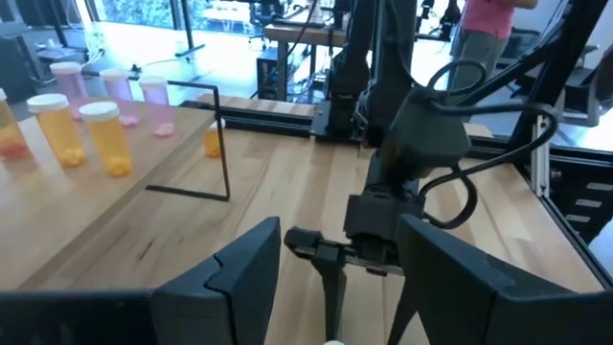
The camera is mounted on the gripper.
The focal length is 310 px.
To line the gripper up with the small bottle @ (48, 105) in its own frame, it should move 8.8 in to the left and 0.9 in up.
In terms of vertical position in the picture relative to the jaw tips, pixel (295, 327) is further down.
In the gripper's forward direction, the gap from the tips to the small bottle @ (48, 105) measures 6.1 in.
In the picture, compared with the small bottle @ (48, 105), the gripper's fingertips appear lower.
